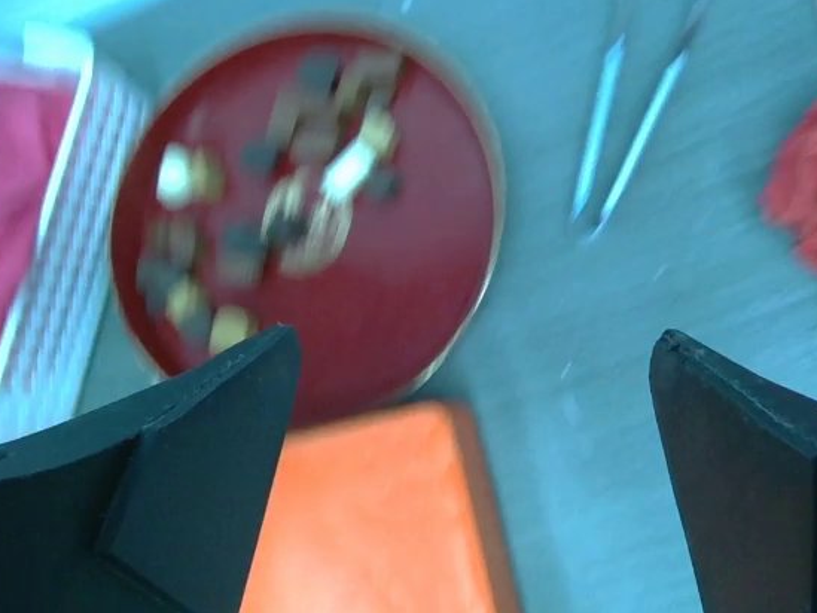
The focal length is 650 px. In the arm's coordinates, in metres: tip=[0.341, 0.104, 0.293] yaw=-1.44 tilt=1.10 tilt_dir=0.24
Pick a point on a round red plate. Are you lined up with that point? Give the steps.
Round red plate: pixel (377, 311)
Spot straight below the gripper: (570, 385)
Error right in the picture ≈ -0.134 m
Error up in the picture ≈ 0.052 m
Picture right, in the arm's axes = (cos(yaw), sin(yaw)) = (cos(-1.44), sin(-1.44)) = (0.130, -0.991)
Picture up, in the arm's axes = (-sin(yaw), cos(yaw)) = (0.991, 0.130)
Move = error right × picture right + error up × picture up = -0.134 × (0.130, -0.991) + 0.052 × (0.991, 0.130) = (0.034, 0.140) m
Target = tip + move = (0.341, 0.104) + (0.034, 0.140) = (0.375, 0.244) m
Length of the move = √(0.034² + 0.140²) = 0.144 m
Lined up (within 0.02 m)? 0.144 ≥ 0.02, so no
